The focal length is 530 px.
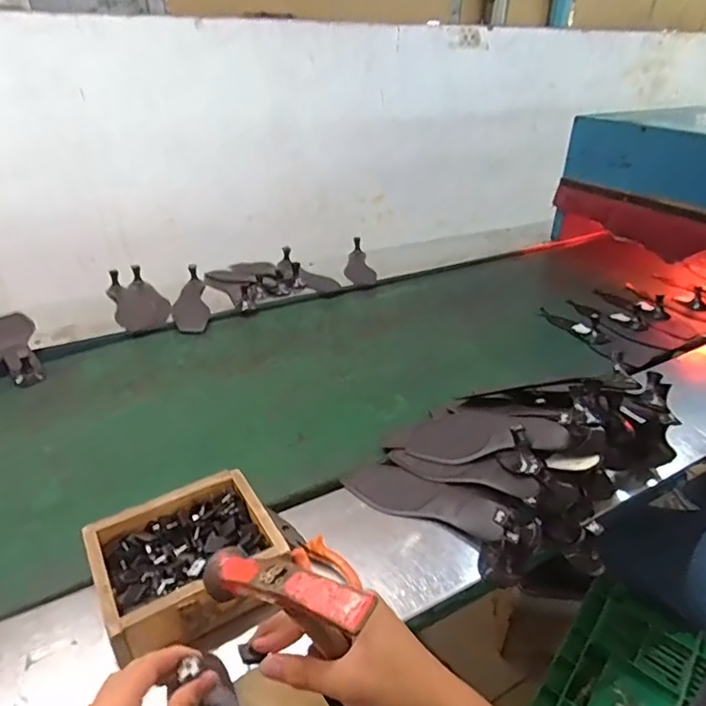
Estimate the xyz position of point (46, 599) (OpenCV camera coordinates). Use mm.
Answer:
(-339, 273, 590)

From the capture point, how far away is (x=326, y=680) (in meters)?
0.35

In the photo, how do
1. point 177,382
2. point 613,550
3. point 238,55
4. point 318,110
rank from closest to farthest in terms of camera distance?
1. point 613,550
2. point 177,382
3. point 238,55
4. point 318,110

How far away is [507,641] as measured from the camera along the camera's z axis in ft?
4.21

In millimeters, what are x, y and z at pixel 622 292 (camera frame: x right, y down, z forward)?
(659, -147, 1304)

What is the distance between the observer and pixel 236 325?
1115 millimetres

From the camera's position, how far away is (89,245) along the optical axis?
5.994 feet

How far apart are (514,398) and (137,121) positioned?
1570 millimetres

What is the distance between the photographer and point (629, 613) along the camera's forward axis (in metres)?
0.79

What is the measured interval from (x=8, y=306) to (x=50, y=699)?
62.09 inches

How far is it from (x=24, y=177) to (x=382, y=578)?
169.7 centimetres

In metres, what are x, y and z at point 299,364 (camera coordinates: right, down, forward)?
(-0.104, 0.022, 1.034)

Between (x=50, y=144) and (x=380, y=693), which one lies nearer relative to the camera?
(x=380, y=693)

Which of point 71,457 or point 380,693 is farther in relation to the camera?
point 71,457

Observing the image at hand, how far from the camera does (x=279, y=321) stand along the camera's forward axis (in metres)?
1.15

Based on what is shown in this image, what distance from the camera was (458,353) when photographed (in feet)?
3.34

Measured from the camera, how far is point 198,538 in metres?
0.60

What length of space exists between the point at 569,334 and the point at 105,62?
157.4 cm

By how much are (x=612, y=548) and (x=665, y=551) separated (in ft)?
0.26

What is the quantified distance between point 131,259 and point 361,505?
1551 mm

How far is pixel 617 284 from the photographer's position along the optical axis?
131.6 cm

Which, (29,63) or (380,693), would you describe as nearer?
(380,693)

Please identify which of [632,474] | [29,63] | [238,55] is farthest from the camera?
[238,55]
